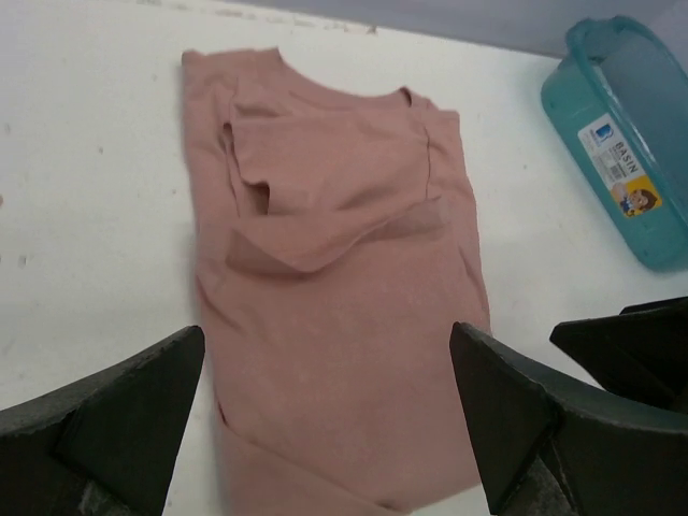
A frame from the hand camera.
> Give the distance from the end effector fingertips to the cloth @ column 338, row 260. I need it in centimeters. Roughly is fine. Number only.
19
